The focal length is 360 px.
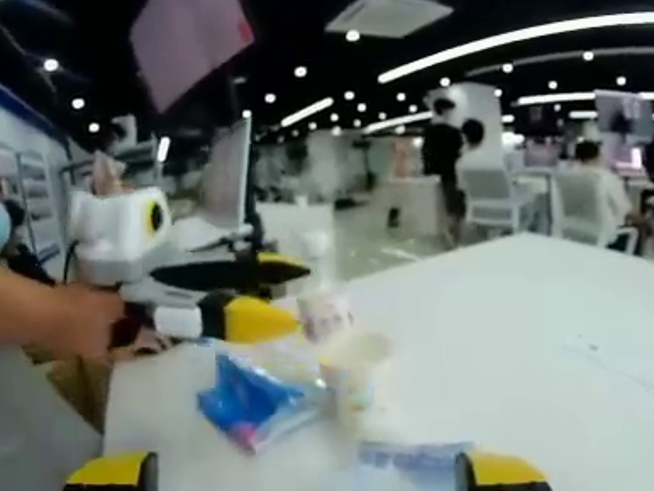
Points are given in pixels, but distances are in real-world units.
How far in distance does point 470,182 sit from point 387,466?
2859 millimetres

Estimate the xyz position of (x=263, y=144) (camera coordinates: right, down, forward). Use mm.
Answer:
(-914, -1516, 5148)

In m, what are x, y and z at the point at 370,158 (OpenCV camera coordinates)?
(0.655, -1.328, 5.314)

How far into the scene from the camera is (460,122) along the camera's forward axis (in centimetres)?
336.0

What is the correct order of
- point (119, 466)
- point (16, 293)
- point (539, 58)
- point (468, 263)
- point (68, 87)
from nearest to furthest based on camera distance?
point (119, 466), point (16, 293), point (468, 263), point (68, 87), point (539, 58)

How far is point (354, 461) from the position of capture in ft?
0.869

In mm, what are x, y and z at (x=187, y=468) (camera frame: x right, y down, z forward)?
(-131, 207, 272)

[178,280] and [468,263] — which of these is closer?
[178,280]

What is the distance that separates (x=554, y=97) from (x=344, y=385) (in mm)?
5850

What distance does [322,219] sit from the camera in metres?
2.233

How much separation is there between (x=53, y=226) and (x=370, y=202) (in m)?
4.329

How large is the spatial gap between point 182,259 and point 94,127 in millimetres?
5516

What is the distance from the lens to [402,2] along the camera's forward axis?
264.3 cm

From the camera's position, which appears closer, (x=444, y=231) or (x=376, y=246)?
(x=444, y=231)

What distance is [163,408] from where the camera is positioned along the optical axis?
1.219 ft

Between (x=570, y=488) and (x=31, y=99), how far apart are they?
461.8cm

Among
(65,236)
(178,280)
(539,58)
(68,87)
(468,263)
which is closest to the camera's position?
(178,280)

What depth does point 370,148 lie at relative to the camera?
17.379 ft

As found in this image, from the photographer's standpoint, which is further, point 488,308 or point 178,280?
point 488,308

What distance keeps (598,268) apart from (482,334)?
0.483 meters

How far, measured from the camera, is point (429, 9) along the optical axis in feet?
9.006

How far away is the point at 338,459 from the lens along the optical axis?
0.276 metres

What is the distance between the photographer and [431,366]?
0.410 m
